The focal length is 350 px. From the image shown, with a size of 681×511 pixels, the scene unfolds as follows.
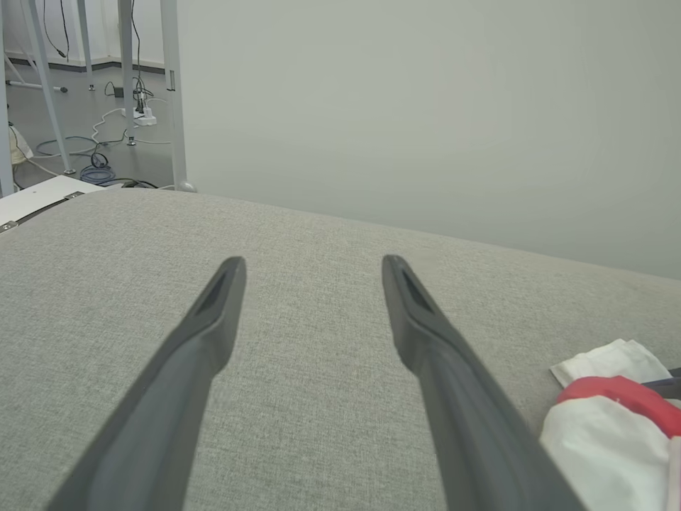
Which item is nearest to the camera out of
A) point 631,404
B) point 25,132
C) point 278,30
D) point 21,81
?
point 631,404

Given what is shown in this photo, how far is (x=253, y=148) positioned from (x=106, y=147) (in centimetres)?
116.5

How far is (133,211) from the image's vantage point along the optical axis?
365mm

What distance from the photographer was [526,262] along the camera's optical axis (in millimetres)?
425

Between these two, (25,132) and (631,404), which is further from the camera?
(25,132)

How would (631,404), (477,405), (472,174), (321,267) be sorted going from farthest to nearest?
(472,174) → (321,267) → (631,404) → (477,405)

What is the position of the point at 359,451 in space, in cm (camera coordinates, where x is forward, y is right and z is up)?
(20.1, 1.0, -11.1)

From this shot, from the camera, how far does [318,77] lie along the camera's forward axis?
553 millimetres

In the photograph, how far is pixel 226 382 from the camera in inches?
8.48

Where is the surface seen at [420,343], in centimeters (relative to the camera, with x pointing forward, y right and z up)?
(8.1, 1.8, -2.0)

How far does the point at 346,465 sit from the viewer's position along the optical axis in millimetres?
193

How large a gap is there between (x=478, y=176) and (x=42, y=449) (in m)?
0.651

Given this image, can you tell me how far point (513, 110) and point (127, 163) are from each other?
4.368 feet

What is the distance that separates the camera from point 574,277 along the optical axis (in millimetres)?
416

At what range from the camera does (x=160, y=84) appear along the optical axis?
7.042ft

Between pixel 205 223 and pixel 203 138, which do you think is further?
pixel 203 138

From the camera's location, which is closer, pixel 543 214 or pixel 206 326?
pixel 206 326

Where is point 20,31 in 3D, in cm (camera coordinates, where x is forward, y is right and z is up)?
(187.6, -204.8, 144.7)

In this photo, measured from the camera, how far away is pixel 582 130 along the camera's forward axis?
569mm

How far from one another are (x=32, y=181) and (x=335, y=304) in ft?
4.245

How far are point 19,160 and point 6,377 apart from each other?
123.6 cm

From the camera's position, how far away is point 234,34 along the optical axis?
0.526m

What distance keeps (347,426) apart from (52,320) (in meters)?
0.220
